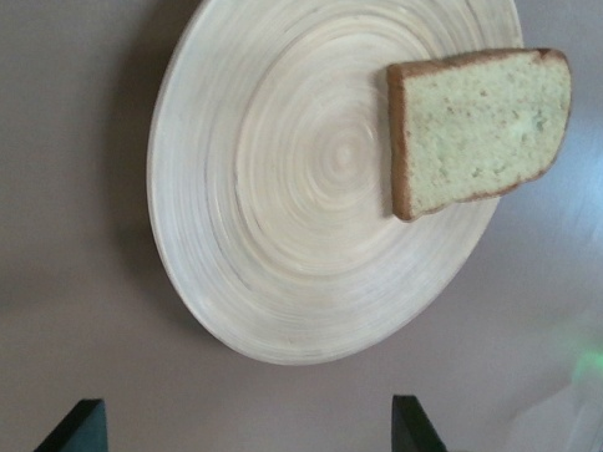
How do I reposition the tool tip sideways and up or down so it's aimed at the bread @ (479, 120)? -> right by 15.3 cm, up by 12.1 cm
Give the horizontal offset in the image from the fingertips to the crust @ (398, 72). -> right by 8.7 cm
How much do the fingers need to go left or right to get in line with the plate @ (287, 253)? -> right by 1.4 cm
